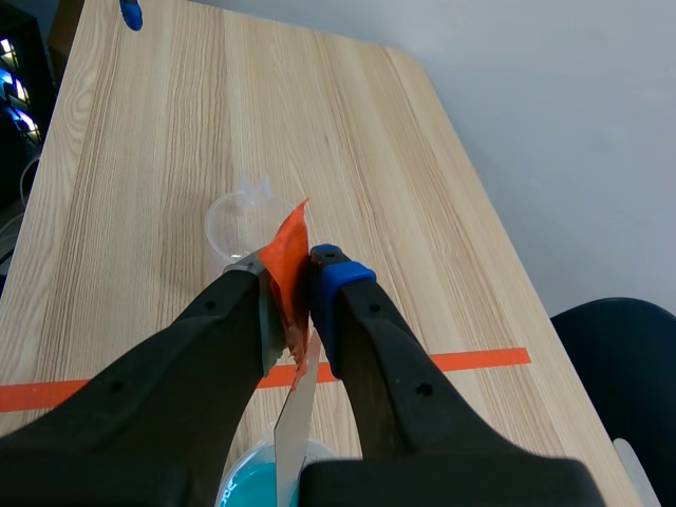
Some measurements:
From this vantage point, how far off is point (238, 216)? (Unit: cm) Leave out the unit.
46.6
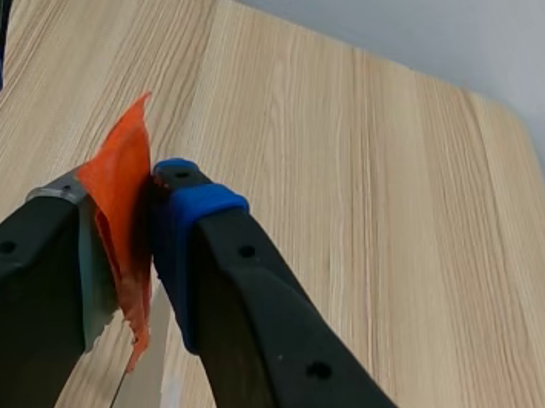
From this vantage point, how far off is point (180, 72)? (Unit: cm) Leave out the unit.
55.8
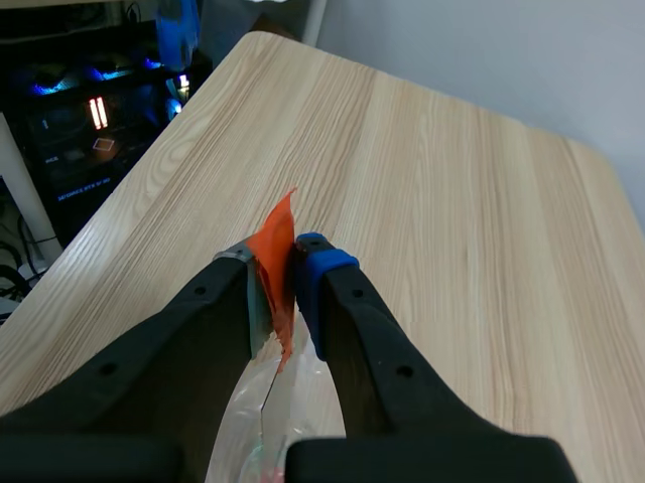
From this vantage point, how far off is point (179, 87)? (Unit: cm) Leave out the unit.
103.1
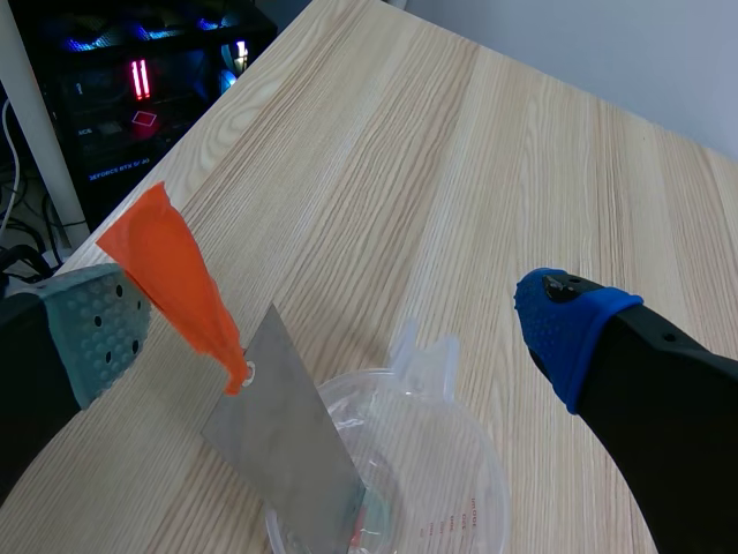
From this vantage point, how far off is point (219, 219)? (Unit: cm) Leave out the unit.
31.8
